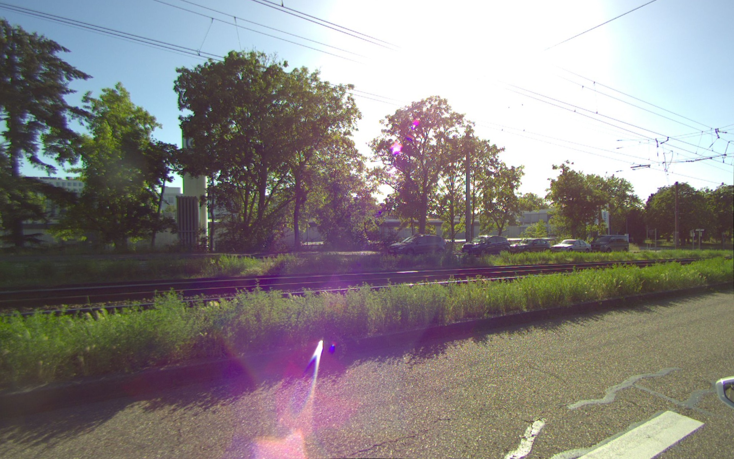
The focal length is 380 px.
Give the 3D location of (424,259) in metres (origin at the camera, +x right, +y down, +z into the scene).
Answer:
(2.29, 1.12, 15.74)

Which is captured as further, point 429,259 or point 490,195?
point 490,195

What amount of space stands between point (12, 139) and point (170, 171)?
1267 cm

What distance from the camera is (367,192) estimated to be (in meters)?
38.0

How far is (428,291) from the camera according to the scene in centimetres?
584

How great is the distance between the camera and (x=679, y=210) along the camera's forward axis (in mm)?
75138

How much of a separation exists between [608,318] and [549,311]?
92 cm

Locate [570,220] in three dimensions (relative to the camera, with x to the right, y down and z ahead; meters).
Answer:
(24.16, -1.36, 45.38)

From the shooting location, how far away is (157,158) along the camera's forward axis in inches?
903

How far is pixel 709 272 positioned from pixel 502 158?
26530 millimetres

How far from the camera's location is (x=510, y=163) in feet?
125

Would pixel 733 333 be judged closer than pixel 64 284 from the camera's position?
Yes

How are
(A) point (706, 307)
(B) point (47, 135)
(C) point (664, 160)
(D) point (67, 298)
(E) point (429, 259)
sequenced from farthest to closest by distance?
(B) point (47, 135)
(C) point (664, 160)
(E) point (429, 259)
(A) point (706, 307)
(D) point (67, 298)

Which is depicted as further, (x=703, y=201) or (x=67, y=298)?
(x=703, y=201)

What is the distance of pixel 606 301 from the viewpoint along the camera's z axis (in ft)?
26.5

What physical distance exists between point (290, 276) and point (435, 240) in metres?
16.1

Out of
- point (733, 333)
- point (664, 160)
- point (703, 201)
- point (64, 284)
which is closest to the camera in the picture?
point (733, 333)

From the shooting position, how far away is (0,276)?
8814mm

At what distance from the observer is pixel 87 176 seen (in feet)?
97.2

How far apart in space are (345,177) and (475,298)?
25.4 meters

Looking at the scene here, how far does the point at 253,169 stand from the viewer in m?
33.8

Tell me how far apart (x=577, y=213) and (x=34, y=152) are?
52.9 metres

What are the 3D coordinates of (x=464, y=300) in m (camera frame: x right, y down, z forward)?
(1.57, 1.09, 6.24)
